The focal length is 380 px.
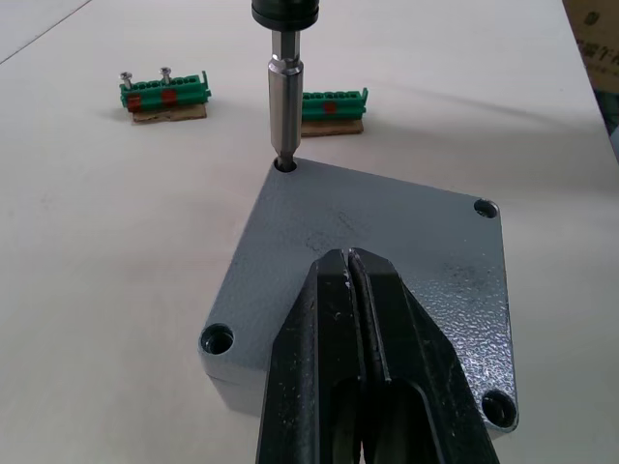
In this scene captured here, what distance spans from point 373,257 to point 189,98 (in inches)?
6.47

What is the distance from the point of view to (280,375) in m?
0.062

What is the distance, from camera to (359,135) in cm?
21.4

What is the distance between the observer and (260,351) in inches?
3.52

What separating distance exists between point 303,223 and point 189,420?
0.238ft

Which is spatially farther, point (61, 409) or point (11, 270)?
point (11, 270)

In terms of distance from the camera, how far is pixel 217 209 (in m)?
0.173

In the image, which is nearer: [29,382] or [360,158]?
[29,382]

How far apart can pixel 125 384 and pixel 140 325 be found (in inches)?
0.82

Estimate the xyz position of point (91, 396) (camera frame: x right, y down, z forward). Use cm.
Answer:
(-7.1, 5.4, 12.1)

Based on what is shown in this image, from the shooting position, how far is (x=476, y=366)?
9.1 cm

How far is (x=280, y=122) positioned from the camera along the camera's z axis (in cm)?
10.8

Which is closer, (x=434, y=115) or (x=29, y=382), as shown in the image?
(x=29, y=382)

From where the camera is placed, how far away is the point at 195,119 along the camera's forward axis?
0.696 feet

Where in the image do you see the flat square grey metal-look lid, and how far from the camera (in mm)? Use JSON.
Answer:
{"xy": [406, 227], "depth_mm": 116}

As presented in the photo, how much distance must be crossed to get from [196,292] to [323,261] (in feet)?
0.238

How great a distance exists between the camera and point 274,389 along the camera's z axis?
0.199 ft

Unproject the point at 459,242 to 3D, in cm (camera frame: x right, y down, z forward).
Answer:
(4.6, 0.3, 11.5)
